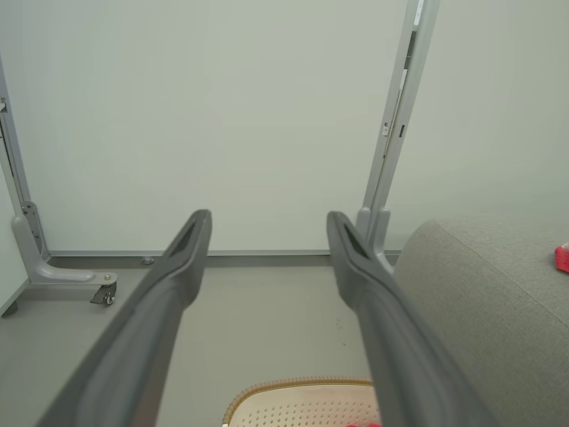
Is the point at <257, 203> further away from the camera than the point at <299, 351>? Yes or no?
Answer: yes
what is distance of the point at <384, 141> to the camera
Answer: about 857 mm
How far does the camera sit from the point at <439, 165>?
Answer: about 924 mm
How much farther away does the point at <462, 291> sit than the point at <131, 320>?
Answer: about 486 mm
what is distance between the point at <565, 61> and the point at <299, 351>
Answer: about 1117 mm
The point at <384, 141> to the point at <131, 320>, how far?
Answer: about 888 mm
